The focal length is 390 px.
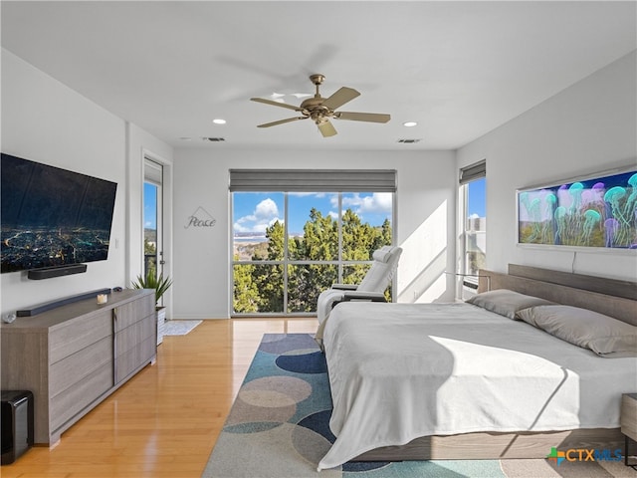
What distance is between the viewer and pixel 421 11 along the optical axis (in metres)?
2.09

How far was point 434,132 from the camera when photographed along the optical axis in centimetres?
472

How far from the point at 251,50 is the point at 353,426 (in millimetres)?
2348

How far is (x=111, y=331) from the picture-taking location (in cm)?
298

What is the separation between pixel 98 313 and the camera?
2809mm

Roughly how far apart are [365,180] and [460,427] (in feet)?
13.7

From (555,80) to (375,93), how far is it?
1399mm

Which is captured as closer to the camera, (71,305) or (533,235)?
(71,305)

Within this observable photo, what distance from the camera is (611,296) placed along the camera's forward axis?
268cm

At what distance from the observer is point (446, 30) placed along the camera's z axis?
229 centimetres

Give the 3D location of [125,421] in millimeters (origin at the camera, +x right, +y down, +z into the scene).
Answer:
(-1296, 1229, 2621)

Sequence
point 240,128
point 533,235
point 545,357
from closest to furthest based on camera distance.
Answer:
point 545,357, point 533,235, point 240,128

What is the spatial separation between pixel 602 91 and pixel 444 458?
277 centimetres

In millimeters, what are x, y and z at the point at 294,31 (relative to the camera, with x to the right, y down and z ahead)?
(-144, -1222, 2293)

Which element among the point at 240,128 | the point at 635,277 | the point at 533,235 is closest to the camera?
the point at 635,277

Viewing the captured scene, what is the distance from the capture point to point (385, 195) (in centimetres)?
594

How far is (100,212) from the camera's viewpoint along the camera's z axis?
11.2 ft

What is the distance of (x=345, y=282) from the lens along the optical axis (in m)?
6.00

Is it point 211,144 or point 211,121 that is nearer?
point 211,121

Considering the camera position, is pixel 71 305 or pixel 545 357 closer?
pixel 545 357

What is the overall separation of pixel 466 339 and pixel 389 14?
1962 mm

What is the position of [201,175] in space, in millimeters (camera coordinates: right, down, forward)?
(-1694, -915, 5641)

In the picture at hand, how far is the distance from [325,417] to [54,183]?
2.53m
